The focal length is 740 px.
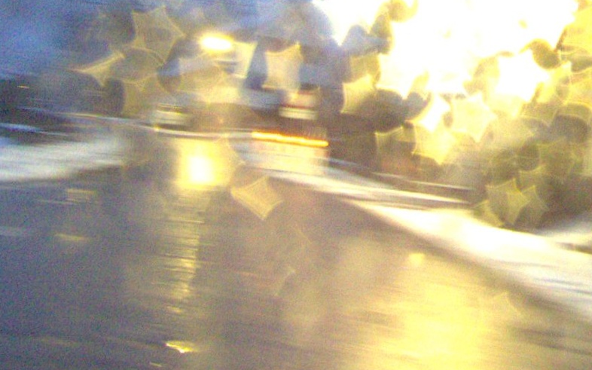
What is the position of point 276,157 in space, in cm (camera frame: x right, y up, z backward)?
(-61, 94, -2689)

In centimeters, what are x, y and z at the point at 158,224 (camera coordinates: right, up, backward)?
(-195, -55, -1141)

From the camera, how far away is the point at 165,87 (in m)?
73.0

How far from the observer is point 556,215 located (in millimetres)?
14662

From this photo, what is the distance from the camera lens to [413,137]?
2508cm

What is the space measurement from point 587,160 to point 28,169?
11.1m

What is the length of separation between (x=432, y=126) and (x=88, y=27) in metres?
12.3

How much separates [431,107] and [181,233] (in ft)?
58.4

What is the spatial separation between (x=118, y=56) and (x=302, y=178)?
7420 millimetres

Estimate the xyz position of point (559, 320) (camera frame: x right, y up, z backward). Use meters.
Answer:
(2.77, -1.38, -7.53)

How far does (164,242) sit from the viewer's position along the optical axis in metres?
9.82

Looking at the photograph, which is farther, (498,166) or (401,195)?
(401,195)

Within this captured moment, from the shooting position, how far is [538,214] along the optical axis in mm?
14685

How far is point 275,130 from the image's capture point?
27058 mm

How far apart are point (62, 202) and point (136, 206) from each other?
1.12 metres

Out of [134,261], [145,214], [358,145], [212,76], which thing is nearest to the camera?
[134,261]

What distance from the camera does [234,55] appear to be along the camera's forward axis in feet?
183

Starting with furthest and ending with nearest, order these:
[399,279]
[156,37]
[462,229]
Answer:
[156,37], [462,229], [399,279]

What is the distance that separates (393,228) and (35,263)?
25.7ft

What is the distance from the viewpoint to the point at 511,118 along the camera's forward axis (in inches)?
882

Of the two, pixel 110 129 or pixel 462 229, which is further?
pixel 110 129

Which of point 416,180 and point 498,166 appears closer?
point 498,166

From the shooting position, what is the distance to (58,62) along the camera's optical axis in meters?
40.1
